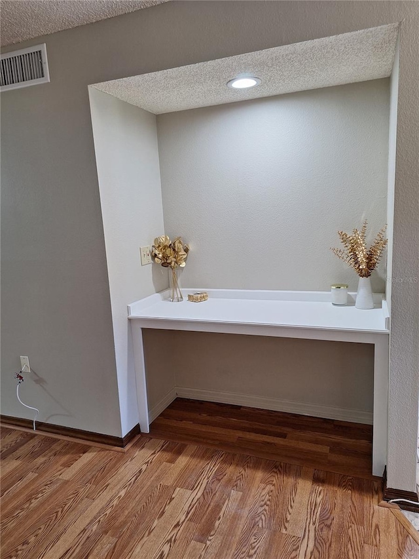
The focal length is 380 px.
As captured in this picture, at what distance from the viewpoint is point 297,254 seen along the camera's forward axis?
7.70ft

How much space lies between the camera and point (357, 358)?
7.55ft

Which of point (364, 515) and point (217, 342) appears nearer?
point (364, 515)

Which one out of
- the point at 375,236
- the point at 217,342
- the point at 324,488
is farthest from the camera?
the point at 217,342

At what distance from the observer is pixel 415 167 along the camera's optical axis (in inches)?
59.6

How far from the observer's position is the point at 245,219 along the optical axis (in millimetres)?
2428

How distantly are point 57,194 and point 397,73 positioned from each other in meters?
1.75

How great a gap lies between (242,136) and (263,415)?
1.80 metres

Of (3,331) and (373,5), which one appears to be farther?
(3,331)

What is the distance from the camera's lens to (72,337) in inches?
89.1

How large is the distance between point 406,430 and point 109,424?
1589 mm

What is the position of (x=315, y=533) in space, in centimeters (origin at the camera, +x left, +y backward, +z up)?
(-44, -158, -106)

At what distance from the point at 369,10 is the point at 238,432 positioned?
220cm

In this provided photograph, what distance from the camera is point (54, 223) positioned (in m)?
2.17

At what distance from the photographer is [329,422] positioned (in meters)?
2.40

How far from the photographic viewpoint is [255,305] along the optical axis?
2.35m

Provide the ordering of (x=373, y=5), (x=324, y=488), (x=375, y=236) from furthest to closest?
(x=375, y=236), (x=324, y=488), (x=373, y=5)

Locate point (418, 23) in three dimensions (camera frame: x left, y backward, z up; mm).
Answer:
(-779, -1419, 954)

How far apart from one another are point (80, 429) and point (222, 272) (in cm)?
133

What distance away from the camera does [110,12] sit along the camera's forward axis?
1781 millimetres

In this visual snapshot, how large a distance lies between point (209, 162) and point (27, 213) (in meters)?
1.15

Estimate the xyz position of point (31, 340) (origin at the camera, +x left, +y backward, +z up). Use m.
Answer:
(1.11, -2.38, -0.38)

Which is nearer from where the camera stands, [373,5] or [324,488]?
[373,5]
